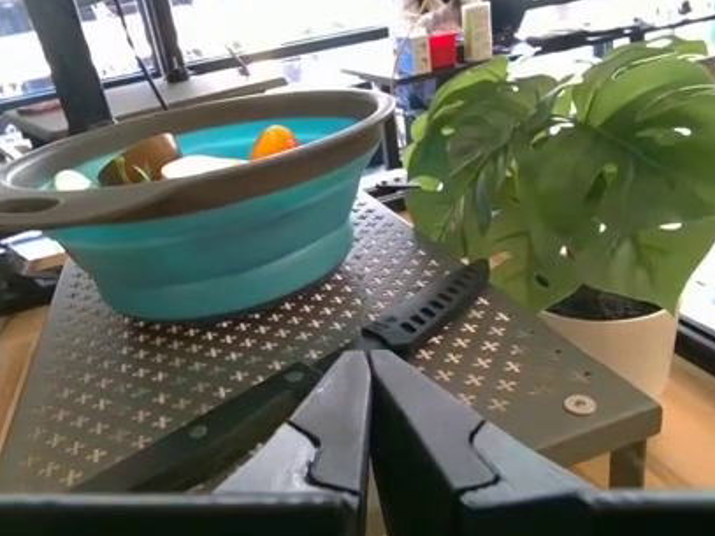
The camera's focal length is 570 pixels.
The point at [69, 139] and the point at [689, 264]: distance in m?
Answer:
0.327 m
Say which is more distant from the camera: the point at [208, 113] or the point at [649, 217].
Answer:
the point at [208, 113]
What is the Euclidean distance between the point at [208, 113] and the point at [670, 69] in m?
Answer:
0.262 m
